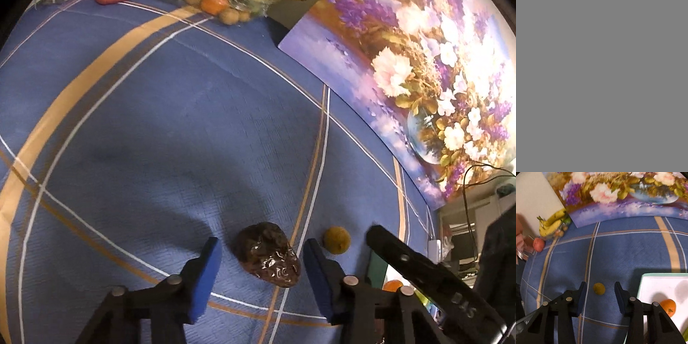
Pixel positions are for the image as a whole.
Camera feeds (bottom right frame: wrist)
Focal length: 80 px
**Question:** Planning a pinch grasp: is the small yellow-brown fruit at (599, 288) narrower than the 1 cm finger gap? (yes/no)
**Answer:** no

**Question:** What is the distance between the camera and the small yellow-brown fruit at (599, 288)?
**Answer:** 15.5 cm

